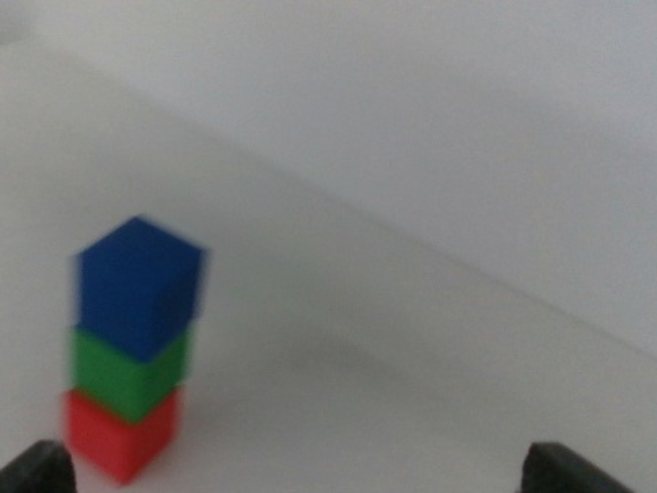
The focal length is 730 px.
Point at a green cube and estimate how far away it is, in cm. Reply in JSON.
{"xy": [127, 384], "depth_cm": 39.8}
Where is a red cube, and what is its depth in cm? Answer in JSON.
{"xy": [118, 443], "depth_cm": 42.5}
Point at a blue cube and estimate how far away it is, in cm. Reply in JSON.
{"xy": [142, 263], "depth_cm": 37.9}
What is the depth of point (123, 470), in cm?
43.9
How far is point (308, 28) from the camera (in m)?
0.67
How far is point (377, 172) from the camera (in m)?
0.69
